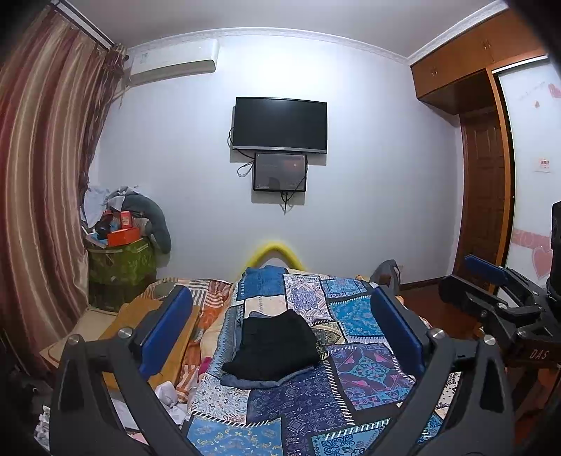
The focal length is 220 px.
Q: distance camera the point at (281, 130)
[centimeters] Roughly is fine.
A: It's roughly 149 centimeters from the lens.
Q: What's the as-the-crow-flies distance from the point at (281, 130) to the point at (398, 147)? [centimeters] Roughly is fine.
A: ~109 centimeters
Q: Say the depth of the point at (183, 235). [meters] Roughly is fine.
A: Estimated at 1.61 meters.
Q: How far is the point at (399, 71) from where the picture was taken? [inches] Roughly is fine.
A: I'd estimate 60 inches.
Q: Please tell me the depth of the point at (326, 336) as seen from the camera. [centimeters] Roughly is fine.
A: I'd say 56 centimeters.
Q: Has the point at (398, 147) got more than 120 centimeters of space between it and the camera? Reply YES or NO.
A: YES
